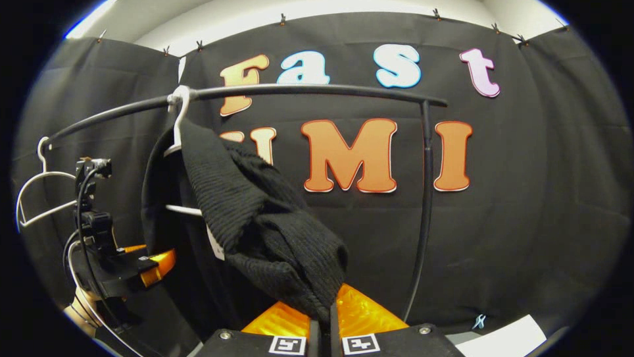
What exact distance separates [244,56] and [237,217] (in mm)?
1149

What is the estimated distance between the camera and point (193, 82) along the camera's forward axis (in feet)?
3.299

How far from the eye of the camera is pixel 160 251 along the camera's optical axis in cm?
26.8

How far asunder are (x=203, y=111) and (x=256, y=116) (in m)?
0.374

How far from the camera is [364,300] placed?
0.106m

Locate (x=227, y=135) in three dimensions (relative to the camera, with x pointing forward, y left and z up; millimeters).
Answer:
(963, 446, 245)

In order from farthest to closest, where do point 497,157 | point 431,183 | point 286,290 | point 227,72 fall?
point 227,72
point 497,157
point 431,183
point 286,290

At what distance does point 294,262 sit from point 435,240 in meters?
0.877

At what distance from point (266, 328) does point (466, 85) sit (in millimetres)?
1037

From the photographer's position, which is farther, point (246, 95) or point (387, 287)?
point (387, 287)

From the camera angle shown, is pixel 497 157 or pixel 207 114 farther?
pixel 207 114

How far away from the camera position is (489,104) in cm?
62.6

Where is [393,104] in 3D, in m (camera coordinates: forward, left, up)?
(0.751, -0.305, 0.337)

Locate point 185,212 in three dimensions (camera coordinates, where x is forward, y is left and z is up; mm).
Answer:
(288, 214, -61)

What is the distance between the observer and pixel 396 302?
0.847m

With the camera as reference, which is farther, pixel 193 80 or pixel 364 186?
pixel 193 80

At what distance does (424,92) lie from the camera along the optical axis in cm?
71.4

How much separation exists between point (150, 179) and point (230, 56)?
1.051 m

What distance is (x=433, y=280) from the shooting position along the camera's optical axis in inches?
31.09

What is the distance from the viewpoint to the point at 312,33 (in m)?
0.808

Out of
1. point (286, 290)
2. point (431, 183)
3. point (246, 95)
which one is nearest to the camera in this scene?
point (286, 290)

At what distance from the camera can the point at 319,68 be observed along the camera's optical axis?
32.63 inches

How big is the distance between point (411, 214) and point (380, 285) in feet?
1.418
